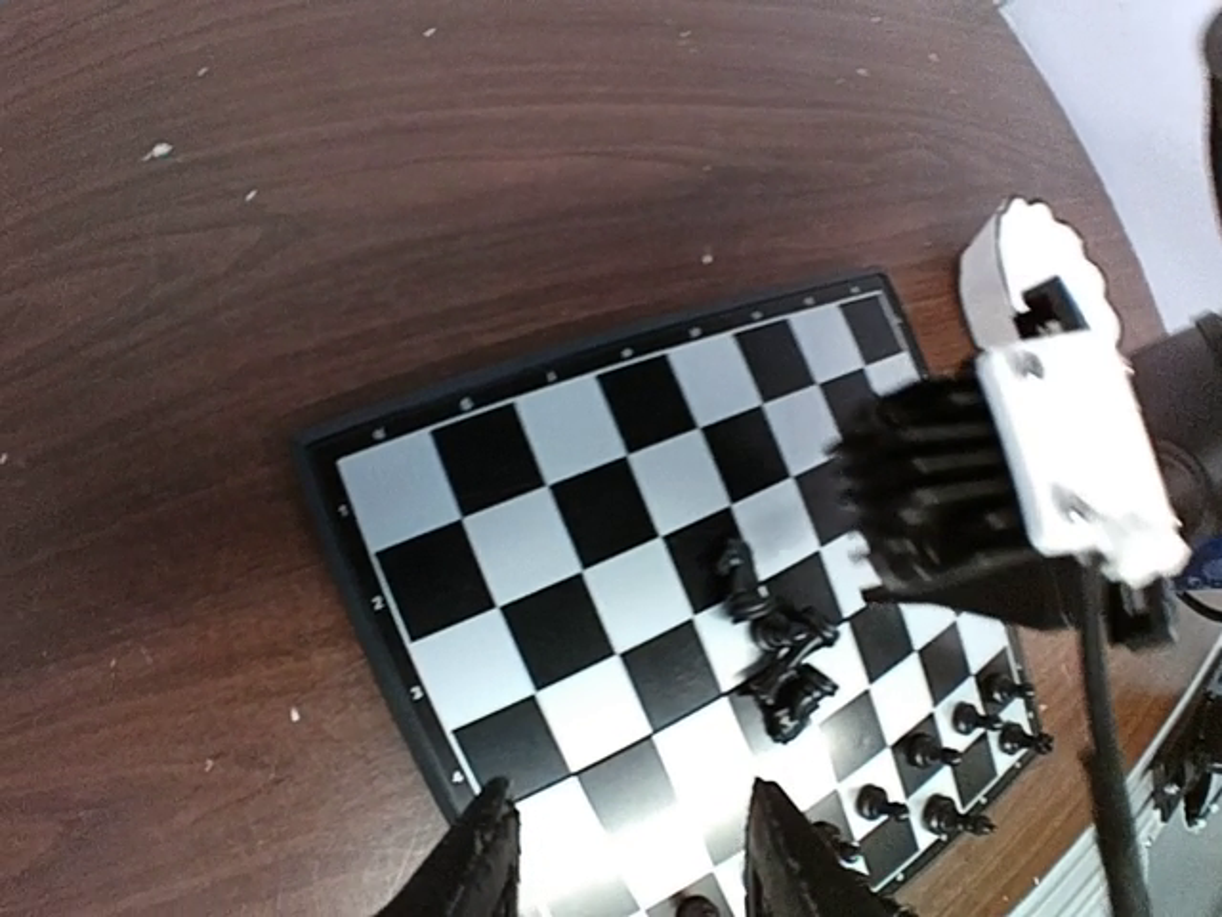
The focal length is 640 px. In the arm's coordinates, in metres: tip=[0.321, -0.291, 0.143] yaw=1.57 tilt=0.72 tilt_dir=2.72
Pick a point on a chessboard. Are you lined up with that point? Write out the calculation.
Chessboard: at (527, 520)
Going straight down, the gripper lands at: (516, 710)
Error right in the image ≈ 0.002 m
Error up in the image ≈ 0.064 m
Image right, in the arm's axes = (cos(yaw), sin(yaw)) = (cos(1.57), sin(1.57)) = (0.001, 1.000)
Image up, in the arm's axes = (-sin(yaw), cos(yaw)) = (-1.000, 0.001)
Move = error right · image right + error up · image up = 0.002 · (0.001, 1.000) + 0.064 · (-1.000, 0.001) = (-0.064, 0.002) m
Target = tip + move = (0.321, -0.291) + (-0.064, 0.002) = (0.257, -0.289) m
Distance to move = √((-0.064)² + 0.002²) = 0.064 m
Lined up (within 0.02 m)? 0.064 ≥ 0.02, so no
